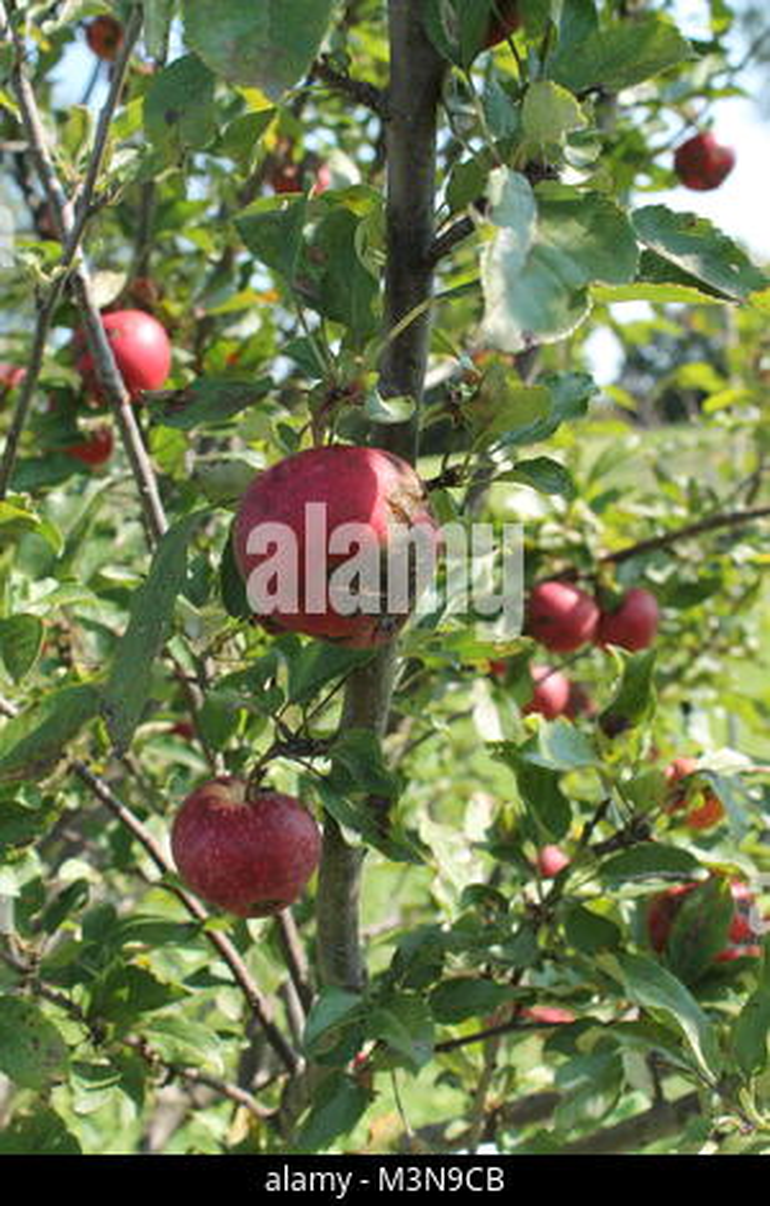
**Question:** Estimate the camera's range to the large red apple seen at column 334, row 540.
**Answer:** 78.3 centimeters

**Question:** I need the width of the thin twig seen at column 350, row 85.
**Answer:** 0.8 centimeters

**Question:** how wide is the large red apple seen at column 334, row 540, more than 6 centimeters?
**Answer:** yep

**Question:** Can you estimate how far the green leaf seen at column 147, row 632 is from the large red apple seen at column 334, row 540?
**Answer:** 8.9 centimeters

